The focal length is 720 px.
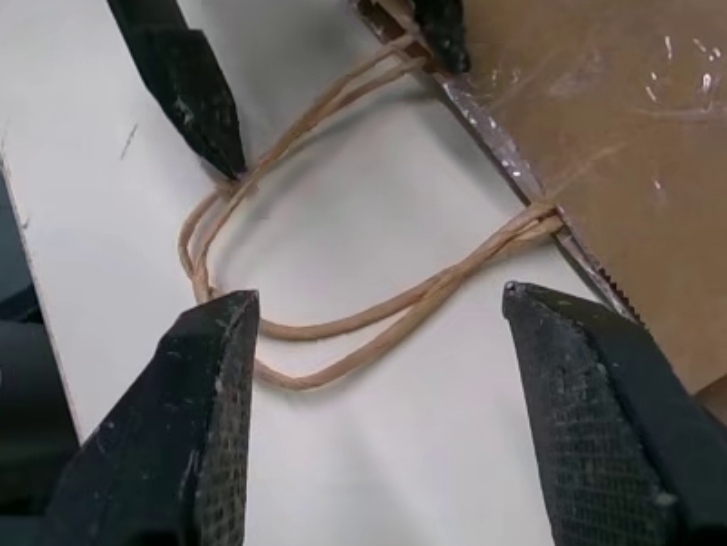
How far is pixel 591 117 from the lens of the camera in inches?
6.75

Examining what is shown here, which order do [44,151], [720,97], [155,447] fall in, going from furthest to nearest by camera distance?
[44,151] → [720,97] → [155,447]

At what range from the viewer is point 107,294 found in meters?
0.19

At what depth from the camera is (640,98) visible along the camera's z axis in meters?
0.16

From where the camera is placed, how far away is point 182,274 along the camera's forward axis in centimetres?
19.2

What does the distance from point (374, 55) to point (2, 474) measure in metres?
0.28

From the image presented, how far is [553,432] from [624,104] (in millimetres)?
104

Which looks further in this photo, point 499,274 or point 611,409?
point 499,274

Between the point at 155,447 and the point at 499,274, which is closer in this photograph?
the point at 155,447

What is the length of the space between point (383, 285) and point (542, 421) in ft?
0.31

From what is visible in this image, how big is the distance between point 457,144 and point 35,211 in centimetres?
12.8

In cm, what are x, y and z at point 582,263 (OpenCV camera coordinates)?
(5.2, -0.2, 17.5)

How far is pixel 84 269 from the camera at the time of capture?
196 mm

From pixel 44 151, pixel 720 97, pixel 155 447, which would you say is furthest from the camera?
pixel 44 151

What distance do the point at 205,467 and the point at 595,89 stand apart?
14.0cm

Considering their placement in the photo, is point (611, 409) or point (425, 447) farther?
point (425, 447)

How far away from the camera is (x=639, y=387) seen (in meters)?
0.07

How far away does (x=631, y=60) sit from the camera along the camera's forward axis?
163 millimetres

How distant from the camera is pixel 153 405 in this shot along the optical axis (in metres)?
0.07

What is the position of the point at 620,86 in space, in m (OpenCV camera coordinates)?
(0.058, -0.043, 0.165)

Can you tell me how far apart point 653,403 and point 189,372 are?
1.77 inches

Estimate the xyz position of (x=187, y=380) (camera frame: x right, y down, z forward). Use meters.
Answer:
(-0.018, 0.011, 0.072)

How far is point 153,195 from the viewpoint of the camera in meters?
0.21
